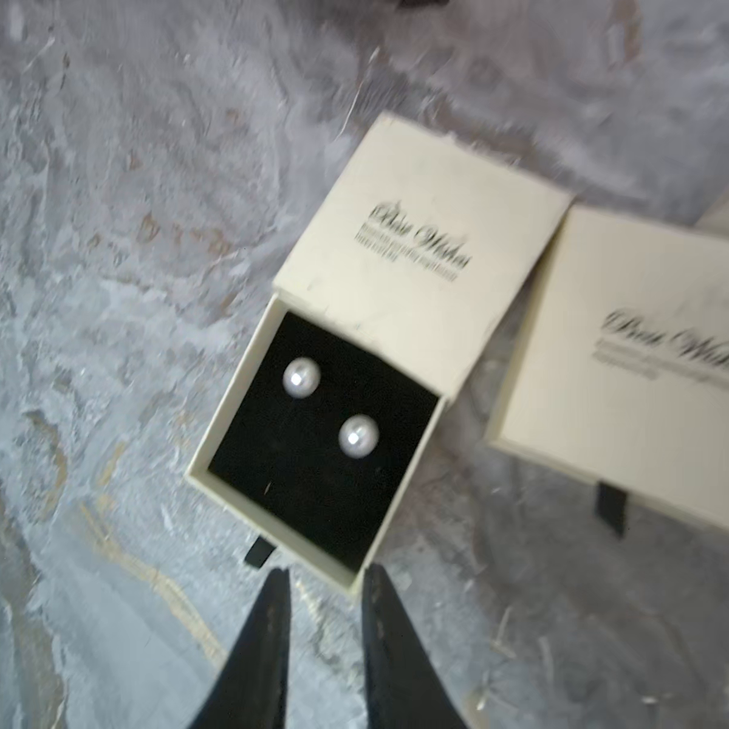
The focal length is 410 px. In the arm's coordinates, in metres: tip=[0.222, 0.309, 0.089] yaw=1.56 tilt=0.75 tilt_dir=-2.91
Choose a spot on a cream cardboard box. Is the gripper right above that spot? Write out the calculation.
Cream cardboard box: pixel (424, 239)
Going straight down, the gripper lands at: (364, 552)
Offset right in the picture ≈ 0.026 m
Offset up in the picture ≈ 0.103 m
Picture right, in the arm's axes = (cos(yaw), sin(yaw)) = (cos(1.56), sin(1.56)) = (0.011, 1.000)
Picture up, in the arm's axes = (-sin(yaw), cos(yaw)) = (-1.000, 0.011)
Move = offset right × picture right + offset up × picture up = 0.026 × (0.011, 1.000) + 0.103 × (-1.000, 0.011) = (-0.103, 0.027) m
Target = tip + move = (0.222, 0.309) + (-0.103, 0.027) = (0.119, 0.336) m
Distance to move = √((-0.103)² + 0.027²) = 0.106 m
Lined up (within 0.02 m)? 0.106 ≥ 0.02, so no
